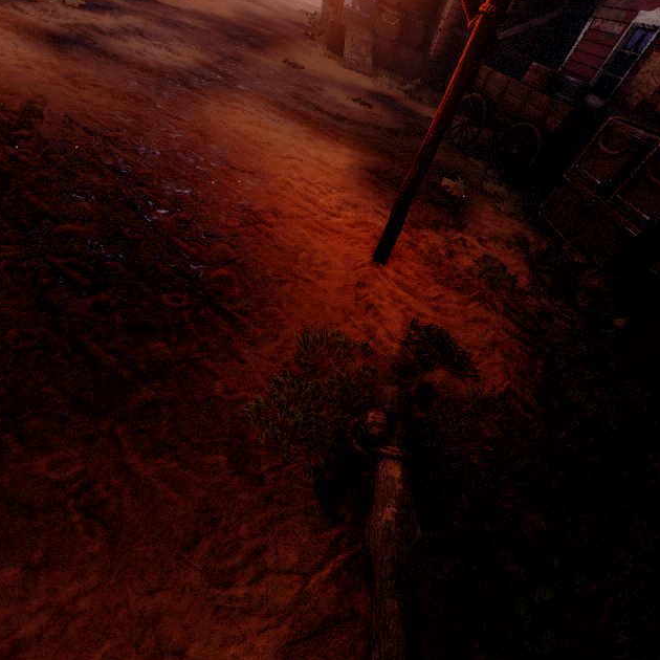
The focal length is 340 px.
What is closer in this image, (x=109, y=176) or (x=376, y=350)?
(x=376, y=350)

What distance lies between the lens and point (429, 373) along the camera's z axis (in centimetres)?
300

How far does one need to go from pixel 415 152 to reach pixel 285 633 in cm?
825

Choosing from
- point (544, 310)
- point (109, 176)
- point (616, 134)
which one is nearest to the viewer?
point (109, 176)

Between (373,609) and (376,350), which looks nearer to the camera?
(373,609)

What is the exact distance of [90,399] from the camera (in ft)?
6.81

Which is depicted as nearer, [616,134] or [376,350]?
[376,350]

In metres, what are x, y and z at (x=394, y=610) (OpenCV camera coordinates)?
(0.20, 0.86, 1.03)

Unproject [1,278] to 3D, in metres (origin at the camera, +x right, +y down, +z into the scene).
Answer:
(-2.45, -0.39, 2.49)

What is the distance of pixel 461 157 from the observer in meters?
8.12

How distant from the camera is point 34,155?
3.62 metres

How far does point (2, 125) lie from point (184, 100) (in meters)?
2.90

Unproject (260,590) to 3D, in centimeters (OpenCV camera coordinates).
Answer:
(-35, 130, 168)

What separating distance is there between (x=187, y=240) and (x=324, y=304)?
1.53 metres

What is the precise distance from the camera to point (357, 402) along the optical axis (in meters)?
2.45

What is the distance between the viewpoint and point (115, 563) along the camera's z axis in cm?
161

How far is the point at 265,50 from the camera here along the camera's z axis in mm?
10428

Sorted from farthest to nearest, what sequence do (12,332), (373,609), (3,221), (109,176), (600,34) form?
(600,34), (109,176), (3,221), (12,332), (373,609)

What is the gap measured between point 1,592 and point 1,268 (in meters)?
2.23

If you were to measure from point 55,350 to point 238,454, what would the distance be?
1.43 m

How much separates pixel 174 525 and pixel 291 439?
767 mm

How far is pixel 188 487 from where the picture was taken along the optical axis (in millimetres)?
1907

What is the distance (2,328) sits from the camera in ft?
7.35
